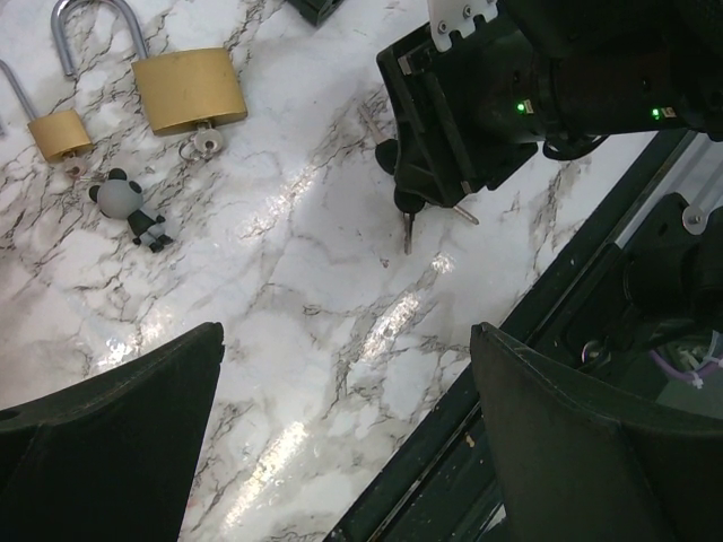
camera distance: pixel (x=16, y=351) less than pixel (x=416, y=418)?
yes

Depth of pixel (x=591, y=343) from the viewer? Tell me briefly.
Maybe 38.9 centimeters.

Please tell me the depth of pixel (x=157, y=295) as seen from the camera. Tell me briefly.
30.3 centimeters or so.

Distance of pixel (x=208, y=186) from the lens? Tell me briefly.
31.9 centimeters, roughly.

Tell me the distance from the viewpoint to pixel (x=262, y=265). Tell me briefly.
Depth: 32.5 centimeters.

